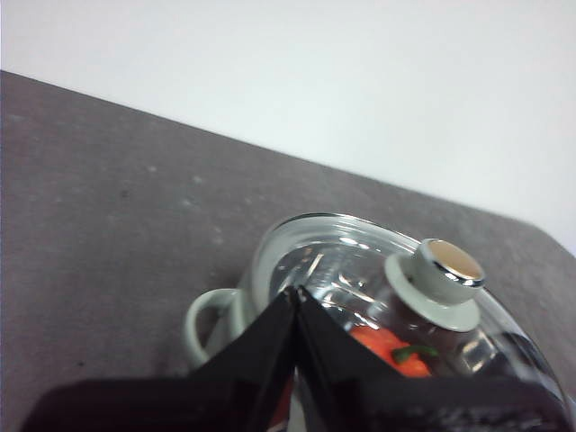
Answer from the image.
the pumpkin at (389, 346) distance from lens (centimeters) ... 32
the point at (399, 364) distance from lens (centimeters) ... 31
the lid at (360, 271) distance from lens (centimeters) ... 38
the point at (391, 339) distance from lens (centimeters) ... 32
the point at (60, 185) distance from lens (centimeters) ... 47
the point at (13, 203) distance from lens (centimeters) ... 42
